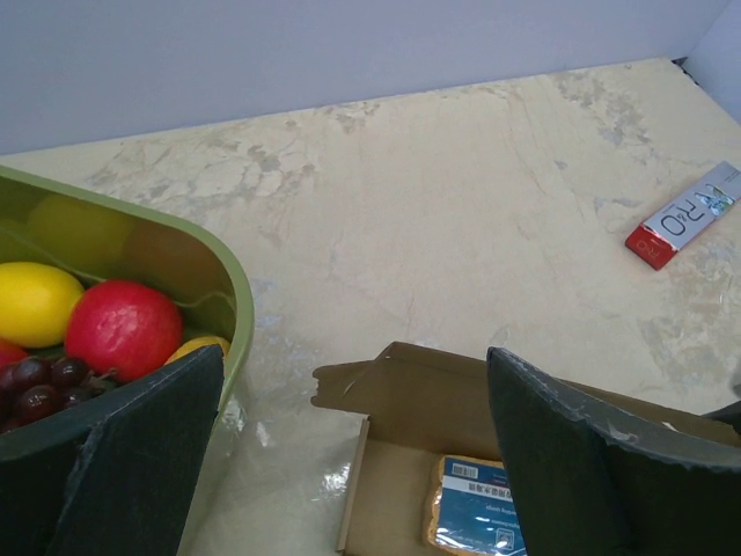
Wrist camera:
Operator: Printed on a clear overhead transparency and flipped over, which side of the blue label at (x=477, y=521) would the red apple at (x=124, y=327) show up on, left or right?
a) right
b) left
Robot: a) right
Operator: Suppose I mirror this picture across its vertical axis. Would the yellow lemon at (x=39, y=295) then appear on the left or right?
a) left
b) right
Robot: b) right
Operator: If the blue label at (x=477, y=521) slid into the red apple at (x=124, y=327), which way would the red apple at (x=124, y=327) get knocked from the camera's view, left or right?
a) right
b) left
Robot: b) left
